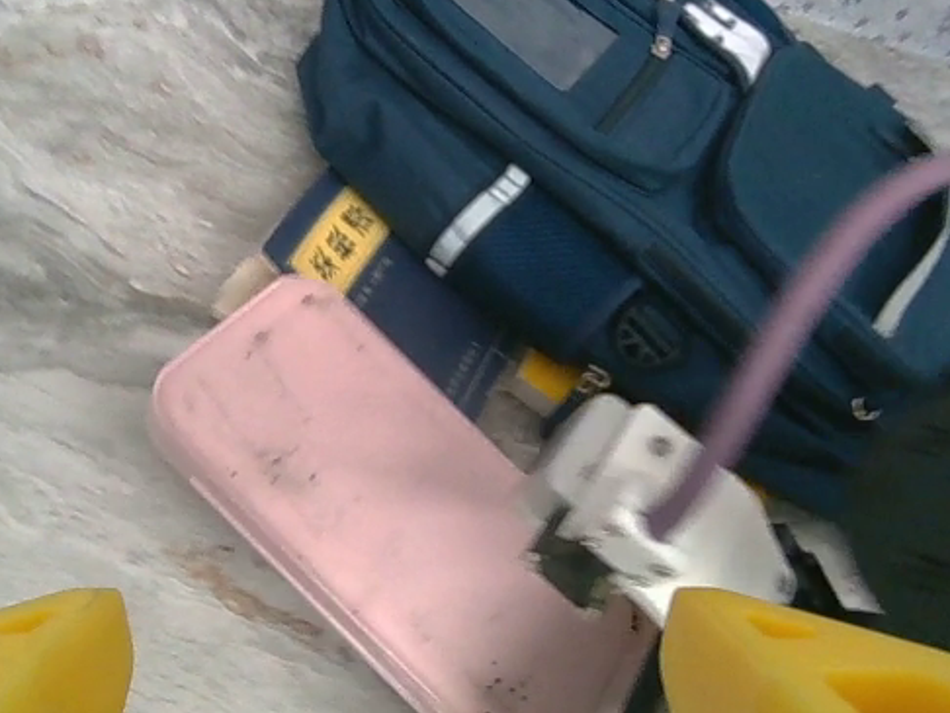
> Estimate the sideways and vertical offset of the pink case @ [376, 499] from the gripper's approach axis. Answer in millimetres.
6 millimetres to the left, 102 millimetres down
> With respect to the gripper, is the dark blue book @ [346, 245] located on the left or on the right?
Left
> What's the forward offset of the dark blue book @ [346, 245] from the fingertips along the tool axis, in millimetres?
295 millimetres
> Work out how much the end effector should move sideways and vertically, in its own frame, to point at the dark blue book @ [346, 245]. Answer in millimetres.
24 millimetres to the left, 49 millimetres down
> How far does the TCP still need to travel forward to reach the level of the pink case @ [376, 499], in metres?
0.161 metres
